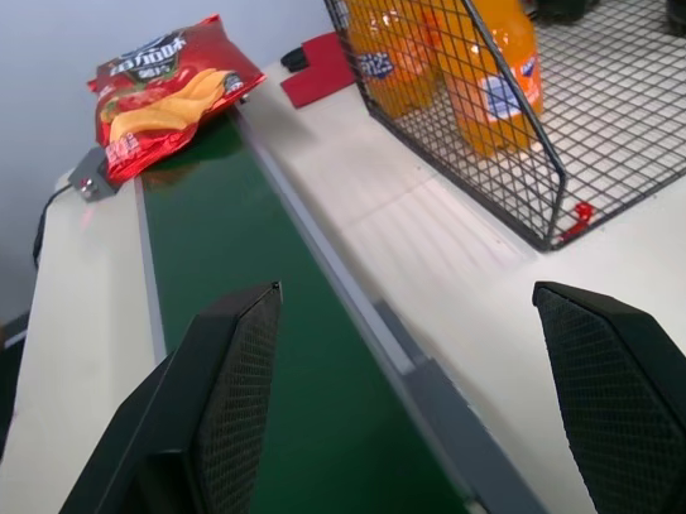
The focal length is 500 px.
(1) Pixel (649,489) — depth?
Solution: 6.4 cm
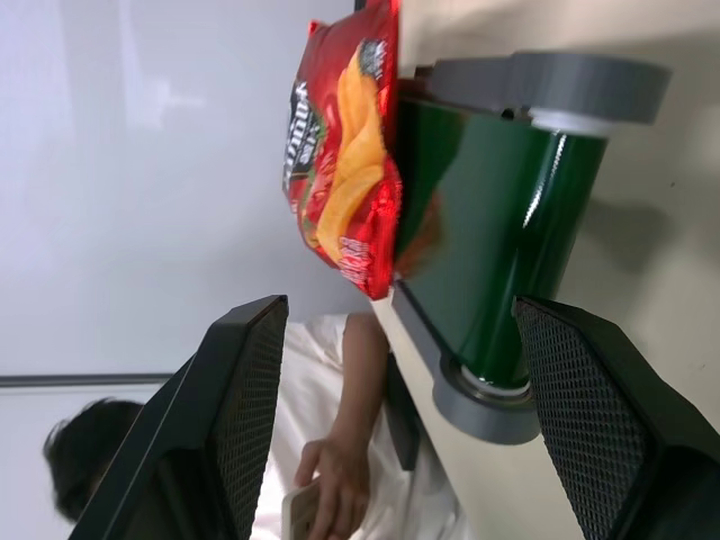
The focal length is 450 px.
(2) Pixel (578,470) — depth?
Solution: 7.6 cm
